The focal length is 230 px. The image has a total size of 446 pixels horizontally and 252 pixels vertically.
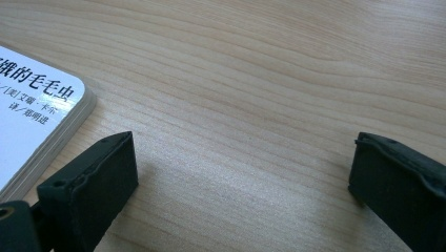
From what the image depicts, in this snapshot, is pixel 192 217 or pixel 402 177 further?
pixel 192 217

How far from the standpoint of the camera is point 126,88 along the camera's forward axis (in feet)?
0.390

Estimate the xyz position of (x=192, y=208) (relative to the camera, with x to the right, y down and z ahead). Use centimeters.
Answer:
(-1.2, 3.4, 9.3)

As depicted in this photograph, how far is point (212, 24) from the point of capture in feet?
0.458

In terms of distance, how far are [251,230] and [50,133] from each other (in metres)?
0.092

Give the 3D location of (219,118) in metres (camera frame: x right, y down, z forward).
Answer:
(-0.002, -0.003, 0.111)

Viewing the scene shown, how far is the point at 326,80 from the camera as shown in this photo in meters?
0.120

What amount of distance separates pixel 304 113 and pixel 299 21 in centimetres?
6.6

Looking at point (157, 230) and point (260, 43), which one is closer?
point (157, 230)

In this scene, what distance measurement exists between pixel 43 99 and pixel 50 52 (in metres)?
0.046

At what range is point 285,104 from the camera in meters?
0.114

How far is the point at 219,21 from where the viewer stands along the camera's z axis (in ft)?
0.462

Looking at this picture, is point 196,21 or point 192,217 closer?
point 192,217

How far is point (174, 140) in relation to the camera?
10.6 centimetres

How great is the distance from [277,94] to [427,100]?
75 millimetres

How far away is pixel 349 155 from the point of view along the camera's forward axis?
0.334ft

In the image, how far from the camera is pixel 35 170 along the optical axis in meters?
0.094
